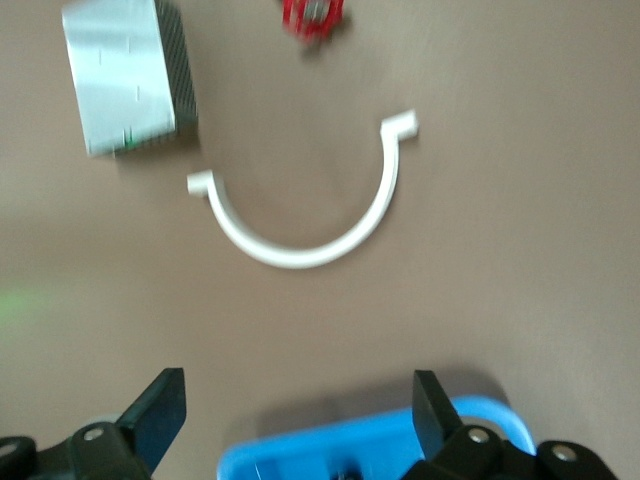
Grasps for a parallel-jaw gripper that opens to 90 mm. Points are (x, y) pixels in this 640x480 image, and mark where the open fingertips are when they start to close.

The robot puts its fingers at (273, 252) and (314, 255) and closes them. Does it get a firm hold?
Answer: No

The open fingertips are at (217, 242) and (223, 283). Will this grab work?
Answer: No

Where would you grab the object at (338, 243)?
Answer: [[313, 236], [321, 274]]

